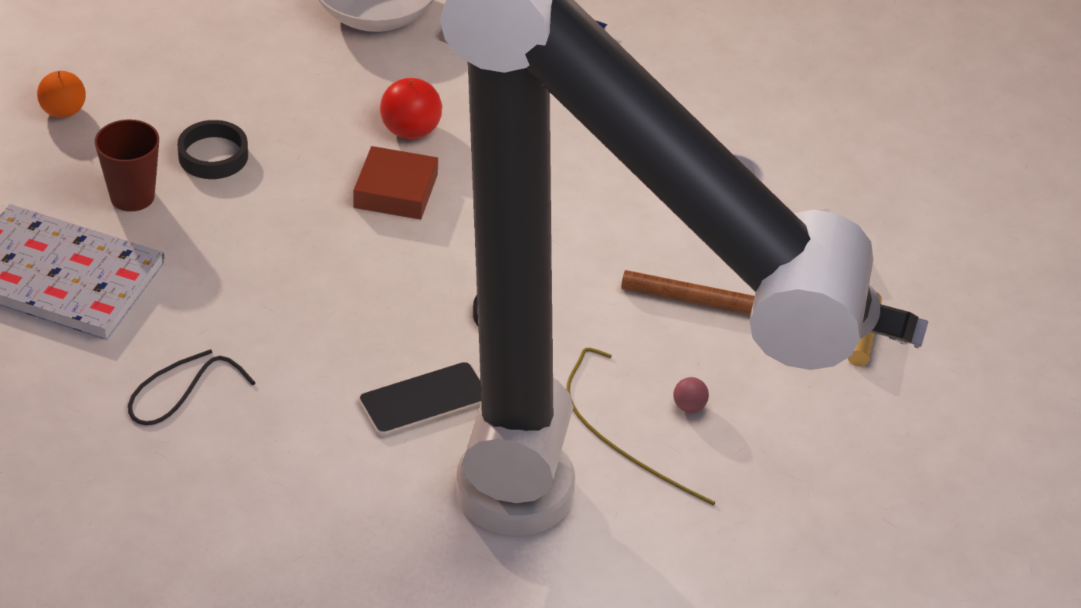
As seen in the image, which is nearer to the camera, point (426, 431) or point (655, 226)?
point (426, 431)

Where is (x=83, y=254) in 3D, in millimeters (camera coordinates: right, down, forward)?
(-572, -62, 3104)

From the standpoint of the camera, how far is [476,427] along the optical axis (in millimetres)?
2778

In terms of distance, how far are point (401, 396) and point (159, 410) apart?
0.287 m

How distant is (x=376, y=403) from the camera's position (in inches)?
116.51

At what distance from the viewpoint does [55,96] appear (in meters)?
3.275

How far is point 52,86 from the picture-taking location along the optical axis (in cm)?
327.7

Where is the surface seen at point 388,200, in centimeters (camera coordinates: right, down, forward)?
(-19.6, -13.4, 319.2)

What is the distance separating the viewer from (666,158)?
7.665ft

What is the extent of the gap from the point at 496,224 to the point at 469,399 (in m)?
0.477

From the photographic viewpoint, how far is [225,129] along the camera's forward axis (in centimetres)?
328.9

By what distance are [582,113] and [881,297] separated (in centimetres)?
86.8

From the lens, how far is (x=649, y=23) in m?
3.517

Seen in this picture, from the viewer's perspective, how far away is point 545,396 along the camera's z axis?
2732 mm

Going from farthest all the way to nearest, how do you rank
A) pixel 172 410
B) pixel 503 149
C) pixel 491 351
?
pixel 172 410
pixel 491 351
pixel 503 149

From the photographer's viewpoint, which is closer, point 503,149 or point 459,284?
point 503,149

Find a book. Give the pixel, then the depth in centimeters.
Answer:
[70, 271], 308.1 centimeters

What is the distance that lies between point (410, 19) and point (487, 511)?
89.4cm
